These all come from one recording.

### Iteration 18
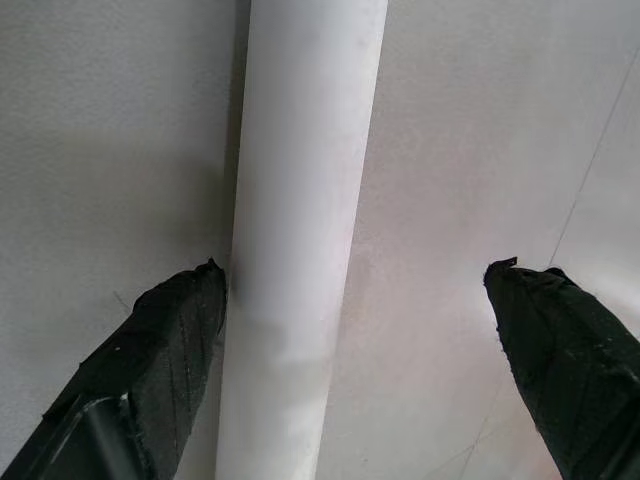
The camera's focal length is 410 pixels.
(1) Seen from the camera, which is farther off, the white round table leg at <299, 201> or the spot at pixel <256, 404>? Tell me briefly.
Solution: That's the spot at pixel <256, 404>.
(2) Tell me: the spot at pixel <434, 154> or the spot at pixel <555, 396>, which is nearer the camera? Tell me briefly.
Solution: That's the spot at pixel <555, 396>.
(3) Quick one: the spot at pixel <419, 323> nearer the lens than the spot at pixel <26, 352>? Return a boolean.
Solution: false
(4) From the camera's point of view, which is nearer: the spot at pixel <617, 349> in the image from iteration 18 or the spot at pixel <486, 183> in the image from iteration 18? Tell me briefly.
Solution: The spot at pixel <617, 349> in the image from iteration 18 is in front.

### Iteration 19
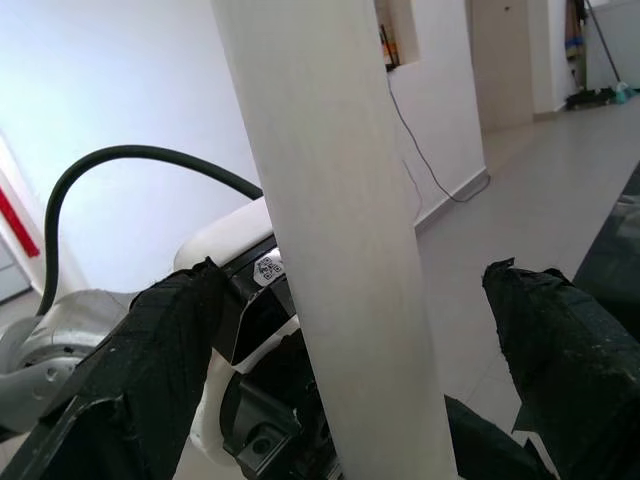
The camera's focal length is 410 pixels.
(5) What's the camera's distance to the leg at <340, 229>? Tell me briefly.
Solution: Depth: 7.7 centimetres.

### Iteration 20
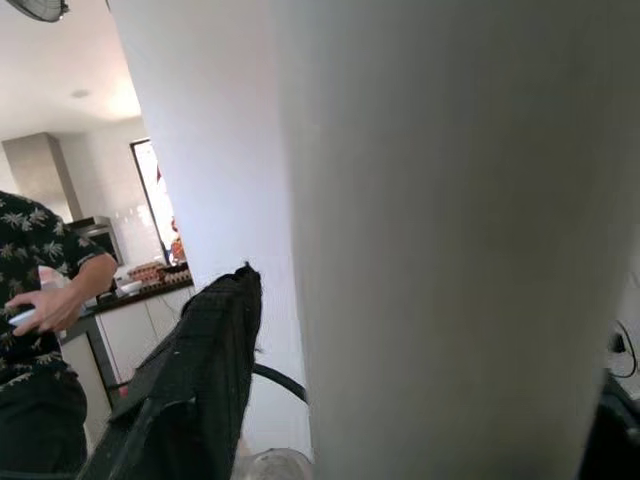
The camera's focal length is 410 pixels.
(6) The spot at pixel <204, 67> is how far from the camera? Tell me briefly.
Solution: About 81.6 centimetres.
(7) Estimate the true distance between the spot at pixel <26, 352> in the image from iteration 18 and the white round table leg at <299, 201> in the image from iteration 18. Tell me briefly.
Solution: Close to 7.8 centimetres.
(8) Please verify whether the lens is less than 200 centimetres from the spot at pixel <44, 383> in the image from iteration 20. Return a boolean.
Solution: true
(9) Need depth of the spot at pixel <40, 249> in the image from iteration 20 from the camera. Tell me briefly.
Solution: The depth is 104.8 centimetres.
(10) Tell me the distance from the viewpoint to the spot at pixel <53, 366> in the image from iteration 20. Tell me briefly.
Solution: Estimated at 99.4 centimetres.
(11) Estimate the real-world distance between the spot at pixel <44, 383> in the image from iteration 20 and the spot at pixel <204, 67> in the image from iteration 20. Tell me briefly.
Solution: Looks like 82.6 centimetres.
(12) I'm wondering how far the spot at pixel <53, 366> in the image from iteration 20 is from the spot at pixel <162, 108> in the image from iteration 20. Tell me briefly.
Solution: Close to 69.3 centimetres.
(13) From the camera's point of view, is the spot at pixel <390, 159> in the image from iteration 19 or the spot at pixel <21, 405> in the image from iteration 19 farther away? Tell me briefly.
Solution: The spot at pixel <21, 405> in the image from iteration 19, I'd say.
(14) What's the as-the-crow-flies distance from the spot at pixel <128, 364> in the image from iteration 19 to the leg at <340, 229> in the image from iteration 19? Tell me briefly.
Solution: About 4.2 centimetres apart.
